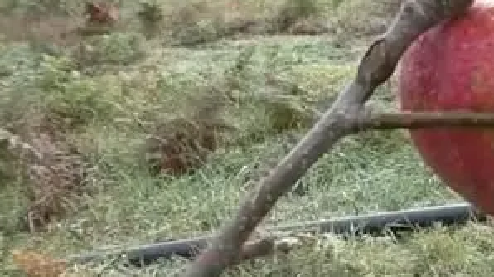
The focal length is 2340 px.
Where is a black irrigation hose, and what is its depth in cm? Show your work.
Position in the image: (285, 229)
Edges: (70, 259), (478, 213)
Apparent size = √((478 − 70)² + (259 − 213)²) = 411 px
Actual size ≈ 22.2 cm
Distance from the camera = focal length × actual size / apparent size = 2340 × 22.2 / 411 = 126.4 cm
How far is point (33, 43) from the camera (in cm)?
172.0
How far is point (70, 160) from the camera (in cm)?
141.8
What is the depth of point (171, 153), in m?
1.453
